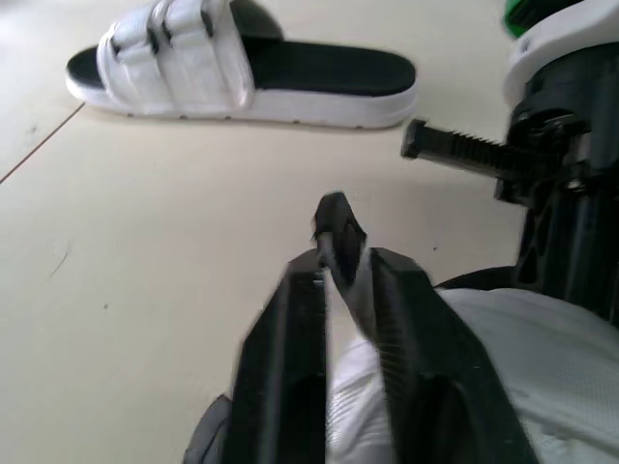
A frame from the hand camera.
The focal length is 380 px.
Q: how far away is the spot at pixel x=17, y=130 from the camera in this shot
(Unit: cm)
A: 27.0 centimeters
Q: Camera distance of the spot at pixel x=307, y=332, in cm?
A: 6.5 centimeters
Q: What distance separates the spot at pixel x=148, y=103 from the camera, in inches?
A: 10.4 inches
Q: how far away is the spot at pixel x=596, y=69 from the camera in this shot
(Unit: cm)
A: 10.6 centimeters
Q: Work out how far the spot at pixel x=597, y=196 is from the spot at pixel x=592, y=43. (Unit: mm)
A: 43 millimeters
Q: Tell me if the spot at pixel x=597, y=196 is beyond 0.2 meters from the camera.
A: No
